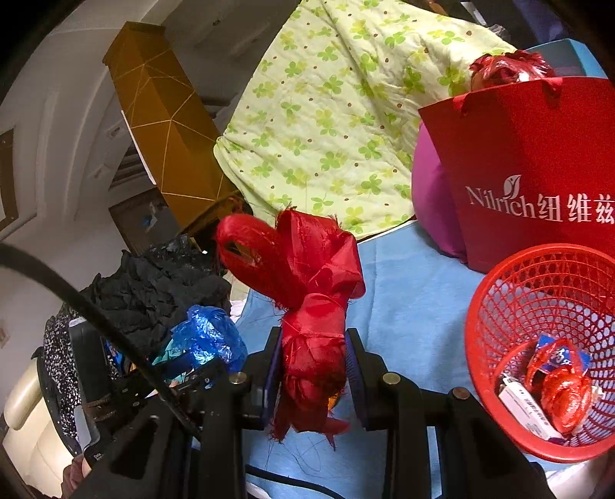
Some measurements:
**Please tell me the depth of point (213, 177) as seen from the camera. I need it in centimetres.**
115.6 cm

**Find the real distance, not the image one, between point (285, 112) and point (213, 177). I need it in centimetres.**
52.2 cm

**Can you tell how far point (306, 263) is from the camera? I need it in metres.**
0.115 m

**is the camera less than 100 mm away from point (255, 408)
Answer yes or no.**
yes

